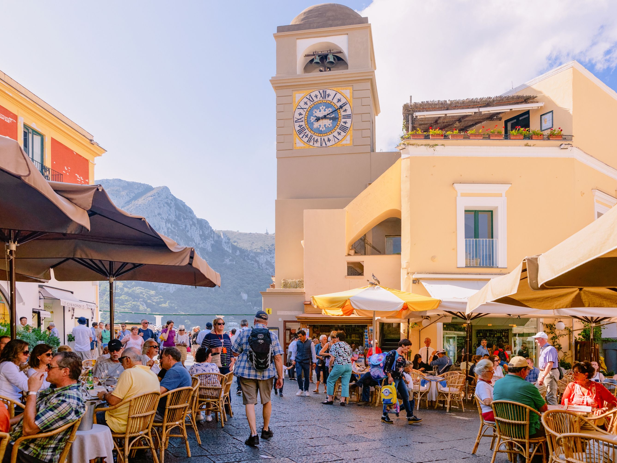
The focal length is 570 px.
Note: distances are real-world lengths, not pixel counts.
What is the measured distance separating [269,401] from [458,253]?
1107 centimetres

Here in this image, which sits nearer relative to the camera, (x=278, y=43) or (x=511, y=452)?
(x=511, y=452)

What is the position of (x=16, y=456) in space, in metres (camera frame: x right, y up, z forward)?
(-2.08, -1.60, 4.07)

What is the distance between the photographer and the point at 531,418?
19.8ft

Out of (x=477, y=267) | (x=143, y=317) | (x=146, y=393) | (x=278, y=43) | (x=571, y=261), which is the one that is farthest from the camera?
(x=143, y=317)

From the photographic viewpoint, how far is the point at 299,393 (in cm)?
1333

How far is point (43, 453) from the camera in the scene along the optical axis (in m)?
4.24

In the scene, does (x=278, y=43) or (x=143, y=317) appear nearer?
(x=278, y=43)

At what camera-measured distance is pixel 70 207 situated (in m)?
4.45

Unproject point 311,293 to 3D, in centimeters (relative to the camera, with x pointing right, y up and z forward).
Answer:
(12, -223, 2048)

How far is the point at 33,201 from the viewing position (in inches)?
198

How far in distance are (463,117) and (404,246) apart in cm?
584

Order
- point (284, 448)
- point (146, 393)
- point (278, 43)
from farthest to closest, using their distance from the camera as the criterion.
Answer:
1. point (278, 43)
2. point (284, 448)
3. point (146, 393)

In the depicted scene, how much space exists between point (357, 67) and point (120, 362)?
65.9 ft

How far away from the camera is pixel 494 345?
1767 cm

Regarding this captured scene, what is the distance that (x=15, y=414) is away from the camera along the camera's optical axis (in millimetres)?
5511

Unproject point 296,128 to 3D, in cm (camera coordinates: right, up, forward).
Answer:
(-51, 445, 2467)

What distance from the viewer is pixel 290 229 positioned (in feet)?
78.2

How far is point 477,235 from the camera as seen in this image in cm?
1760

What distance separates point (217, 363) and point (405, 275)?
8.63m

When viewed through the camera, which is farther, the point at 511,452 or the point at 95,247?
the point at 95,247

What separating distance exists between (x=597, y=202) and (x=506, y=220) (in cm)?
338

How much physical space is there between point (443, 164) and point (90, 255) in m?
12.3
